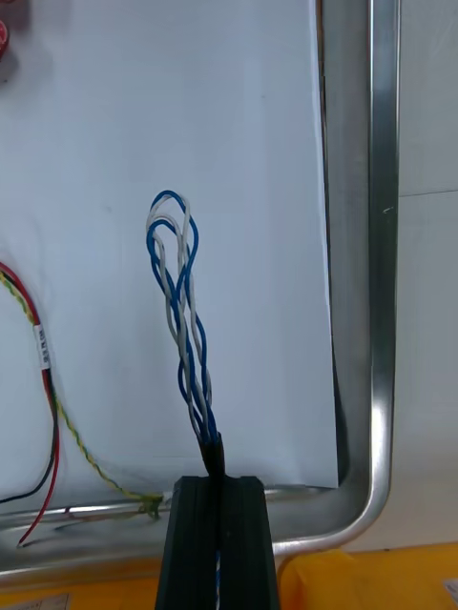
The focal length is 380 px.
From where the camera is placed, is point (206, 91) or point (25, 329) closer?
point (206, 91)

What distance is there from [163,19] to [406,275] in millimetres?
158

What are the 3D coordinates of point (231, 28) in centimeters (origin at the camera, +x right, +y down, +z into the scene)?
(0.4, -11.4, 15.3)

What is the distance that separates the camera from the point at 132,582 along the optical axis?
23.0 centimetres

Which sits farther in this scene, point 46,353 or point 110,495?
point 110,495

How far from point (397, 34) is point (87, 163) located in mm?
131

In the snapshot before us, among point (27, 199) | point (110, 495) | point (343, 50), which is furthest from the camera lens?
point (110, 495)

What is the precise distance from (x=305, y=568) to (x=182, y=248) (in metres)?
0.205

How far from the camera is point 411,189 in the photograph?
175 millimetres

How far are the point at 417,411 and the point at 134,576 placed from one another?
0.648 feet

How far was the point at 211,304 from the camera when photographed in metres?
0.184

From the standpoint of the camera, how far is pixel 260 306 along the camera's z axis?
186 mm

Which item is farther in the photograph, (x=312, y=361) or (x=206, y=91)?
(x=312, y=361)

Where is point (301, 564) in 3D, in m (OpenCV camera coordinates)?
(0.050, 0.159, 0.228)

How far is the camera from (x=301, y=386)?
0.652ft

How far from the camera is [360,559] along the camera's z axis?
229 millimetres

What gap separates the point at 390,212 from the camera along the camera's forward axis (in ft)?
0.485

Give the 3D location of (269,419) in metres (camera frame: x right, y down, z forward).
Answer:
(0.026, 0.062, 0.203)

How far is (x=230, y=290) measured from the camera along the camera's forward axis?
0.183 m

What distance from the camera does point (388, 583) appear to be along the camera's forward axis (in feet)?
0.695

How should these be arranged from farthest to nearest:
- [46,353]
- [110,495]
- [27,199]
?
[110,495] > [46,353] > [27,199]

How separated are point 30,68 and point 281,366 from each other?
0.175m

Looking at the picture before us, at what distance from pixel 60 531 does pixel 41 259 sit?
5.87 inches
